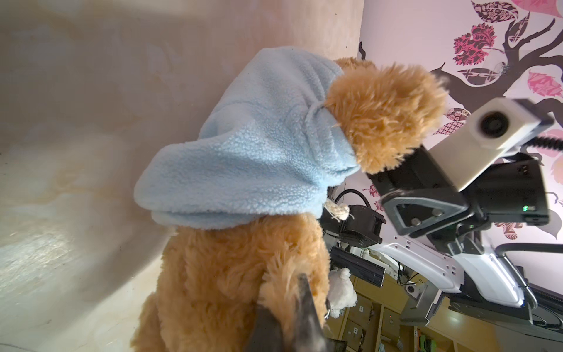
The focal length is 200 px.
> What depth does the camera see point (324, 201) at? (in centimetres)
11.8 centimetres
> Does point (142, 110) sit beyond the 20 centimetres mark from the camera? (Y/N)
N
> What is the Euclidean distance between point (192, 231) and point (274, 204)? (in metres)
0.043 metres
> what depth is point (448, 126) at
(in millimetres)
582 millimetres
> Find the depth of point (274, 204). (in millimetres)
96 millimetres
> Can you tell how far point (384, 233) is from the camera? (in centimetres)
44.4 centimetres
